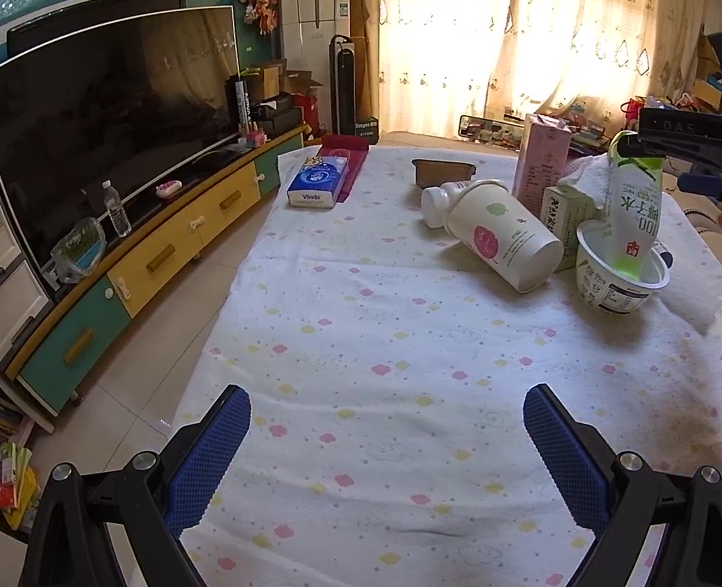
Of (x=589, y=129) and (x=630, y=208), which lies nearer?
(x=630, y=208)

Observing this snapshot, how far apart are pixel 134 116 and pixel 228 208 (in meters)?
0.68

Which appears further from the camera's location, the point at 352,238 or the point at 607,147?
the point at 607,147

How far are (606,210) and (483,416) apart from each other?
0.633ft

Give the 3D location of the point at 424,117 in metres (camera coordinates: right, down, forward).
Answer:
(0.503, -1.461, 2.498)

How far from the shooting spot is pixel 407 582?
0.11m

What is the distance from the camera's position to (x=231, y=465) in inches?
6.34

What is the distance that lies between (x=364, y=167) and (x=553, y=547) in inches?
17.06

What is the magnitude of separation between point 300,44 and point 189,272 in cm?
175.9

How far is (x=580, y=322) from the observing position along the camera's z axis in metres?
0.22

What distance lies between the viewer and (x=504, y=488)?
14.4 cm

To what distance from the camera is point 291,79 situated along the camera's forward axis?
183.8cm

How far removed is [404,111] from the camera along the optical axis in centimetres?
251.4

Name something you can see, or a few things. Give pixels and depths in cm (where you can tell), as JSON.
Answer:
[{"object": "tipped paper cup", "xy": [501, 233], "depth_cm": 23.4}, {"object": "TV", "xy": [107, 123]}, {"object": "blue tissue pack", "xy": [316, 184], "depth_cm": 35.0}, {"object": "carton", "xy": [565, 216], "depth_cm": 23.8}, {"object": "brown tray", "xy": [442, 173], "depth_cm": 33.0}]

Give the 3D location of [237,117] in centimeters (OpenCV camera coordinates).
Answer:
(-73.0, -101.9, 167.8)

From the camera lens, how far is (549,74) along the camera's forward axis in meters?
1.90

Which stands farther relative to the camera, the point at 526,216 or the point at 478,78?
the point at 478,78

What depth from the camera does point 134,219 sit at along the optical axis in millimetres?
1128
